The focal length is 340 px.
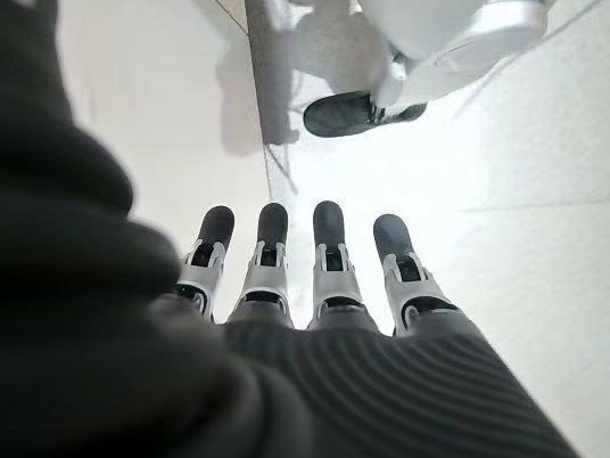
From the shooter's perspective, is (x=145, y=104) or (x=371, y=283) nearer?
(x=145, y=104)

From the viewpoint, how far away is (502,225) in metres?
0.522

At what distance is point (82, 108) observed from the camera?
0.460 feet

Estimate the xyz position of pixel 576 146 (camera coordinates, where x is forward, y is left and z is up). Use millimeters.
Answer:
(491, -367, 113)

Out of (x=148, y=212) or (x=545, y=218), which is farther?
(x=545, y=218)

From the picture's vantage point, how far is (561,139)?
49.0 cm

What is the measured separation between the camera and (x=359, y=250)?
553 millimetres

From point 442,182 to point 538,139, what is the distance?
134 millimetres

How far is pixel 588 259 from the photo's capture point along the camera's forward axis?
20.46 inches

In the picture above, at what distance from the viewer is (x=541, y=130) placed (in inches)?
19.33

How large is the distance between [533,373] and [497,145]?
35.4 centimetres

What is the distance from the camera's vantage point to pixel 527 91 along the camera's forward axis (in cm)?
48.3

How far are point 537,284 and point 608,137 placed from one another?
220 mm

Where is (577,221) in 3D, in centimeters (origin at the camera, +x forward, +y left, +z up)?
(51.1, -38.0, 1.1)

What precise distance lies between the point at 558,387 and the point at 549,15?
538 mm

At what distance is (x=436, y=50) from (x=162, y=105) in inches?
7.56

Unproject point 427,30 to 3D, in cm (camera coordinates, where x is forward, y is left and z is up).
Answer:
(21.2, -7.5, 12.2)

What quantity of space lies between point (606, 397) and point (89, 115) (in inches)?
29.77

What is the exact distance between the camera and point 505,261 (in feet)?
1.748

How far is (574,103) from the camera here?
1.574 ft
